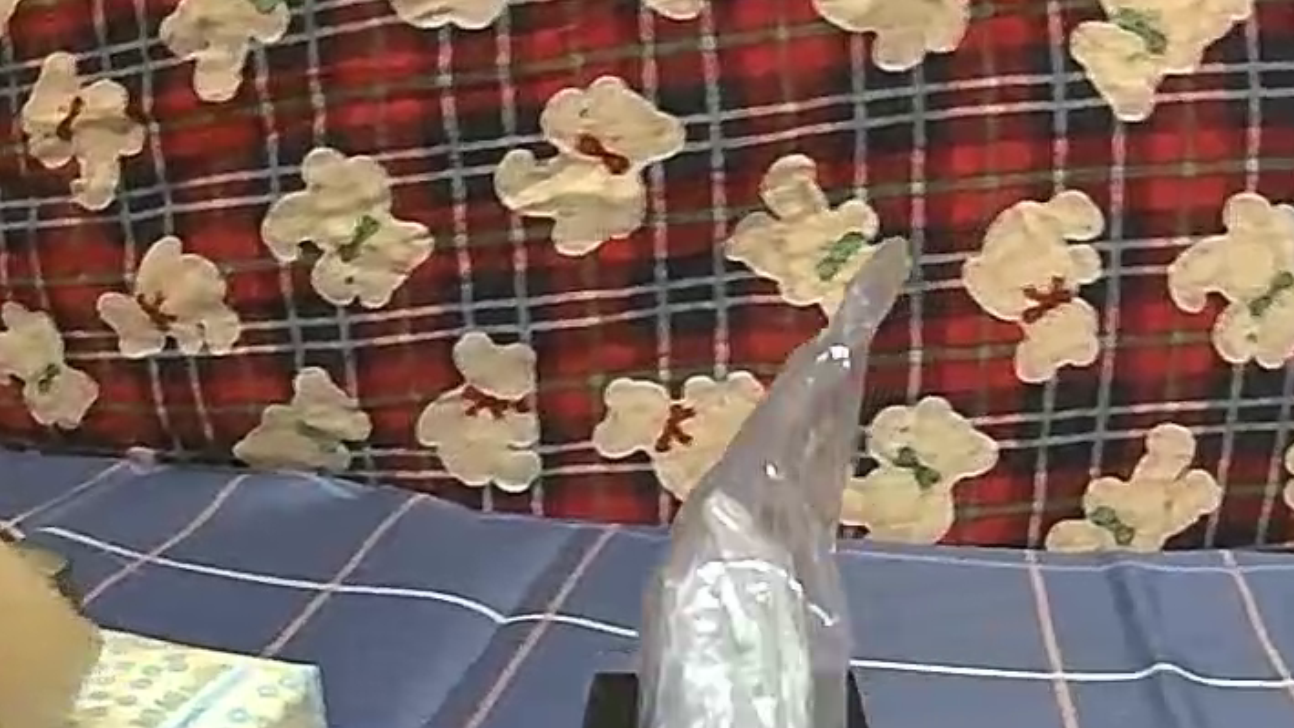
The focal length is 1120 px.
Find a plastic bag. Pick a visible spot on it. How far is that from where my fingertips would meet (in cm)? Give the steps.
Where the fingertips would meet: pixel (719, 726), depth ~ 12.9 cm
Plastic bag: pixel (743, 663), depth ~ 9.5 cm
Ahead = object depth - fingertip depth = 9.5 - 12.9 = -3.4 cm
Right of the fingertips ~ 0.2 cm
Down from the fingertips ~ -1.5 cm
Total distance = sqrt(ahead**2 + right**2 + down**2) = sqrt((-3.4)**2 + 0.2**2 + (-1.5)**2) = 3.7 cm
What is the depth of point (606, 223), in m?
0.450
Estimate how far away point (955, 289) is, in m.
0.452
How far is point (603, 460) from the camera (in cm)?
49.5
